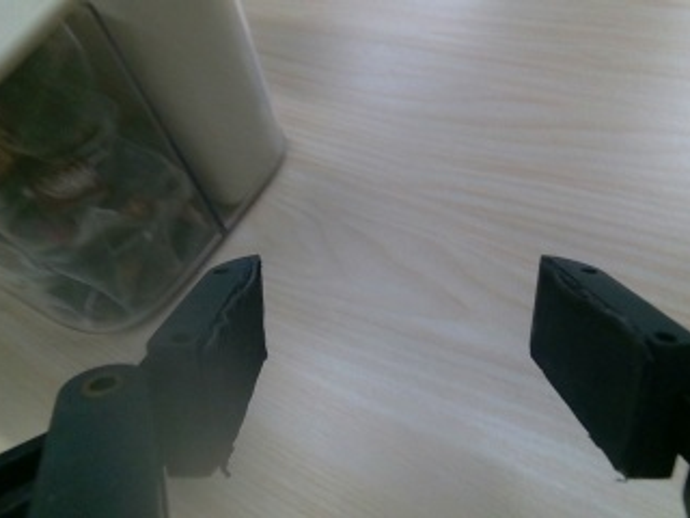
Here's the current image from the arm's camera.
**Question:** The spot at 365,309 is it farther from camera than the spot at 673,48? Format: JSON
**Answer:** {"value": false}

**Question:** Estimate how far from the lens the spot at 537,428 is. Measure in centimeters. Format: JSON
**Answer:** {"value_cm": 16}

**Question:** Of the two, the spot at 259,85 and the spot at 488,355, which one is farther back? Format: JSON
**Answer:** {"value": "spot at 259,85"}

**Question:** Estimate the camera's range to the spot at 300,409. Measure in centimeters. Format: JSON
**Answer:** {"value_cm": 18}

**Question:** Next, the distance between the spot at 259,85 and the spot at 673,48. Measure in centimeters. Format: JSON
**Answer:** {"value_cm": 23}

